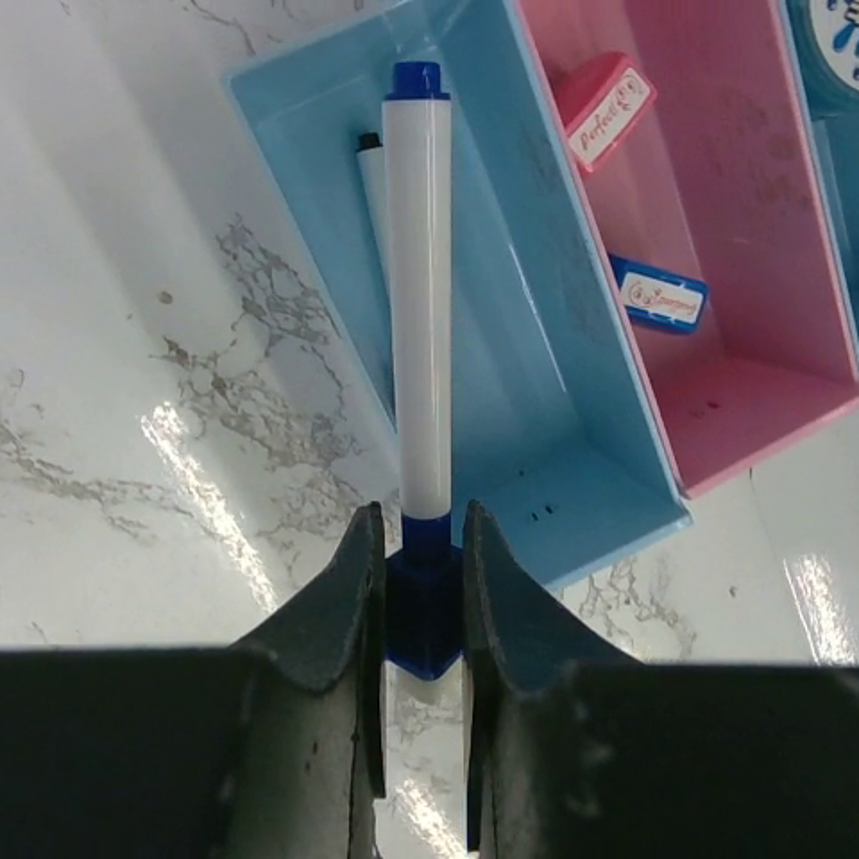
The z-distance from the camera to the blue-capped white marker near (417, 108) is 9.5 cm.
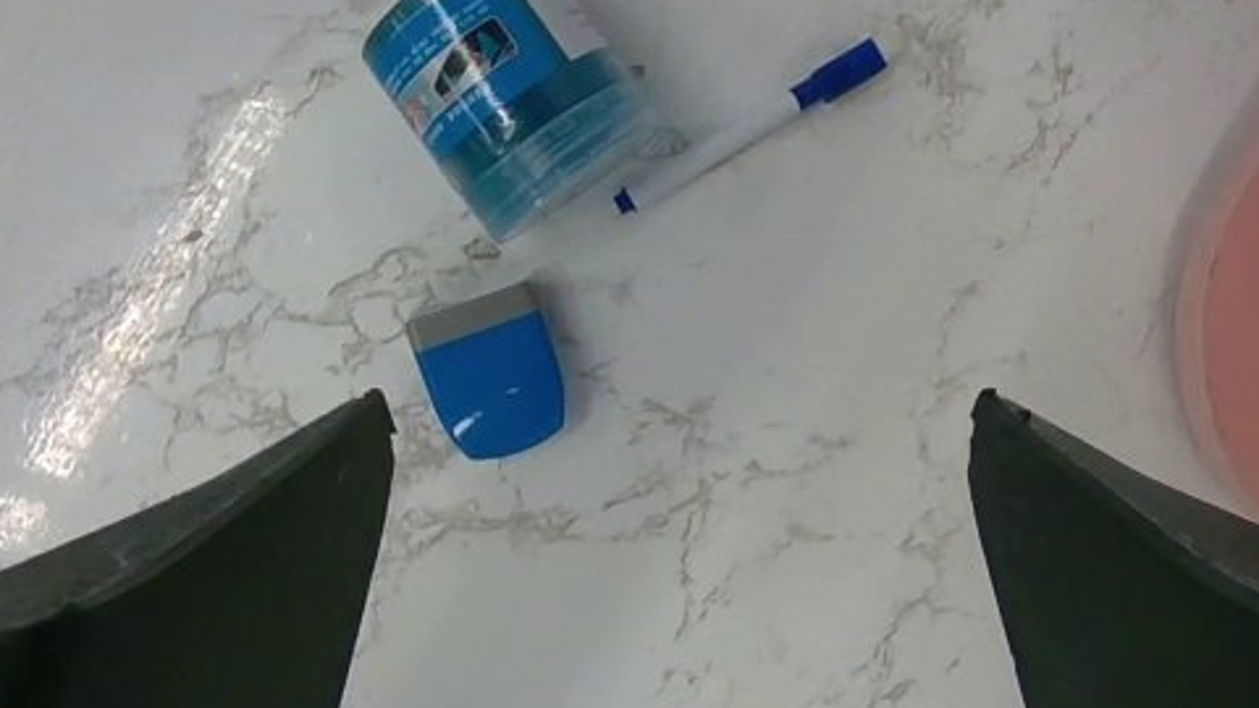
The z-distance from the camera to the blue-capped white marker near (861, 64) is 35.1 cm.
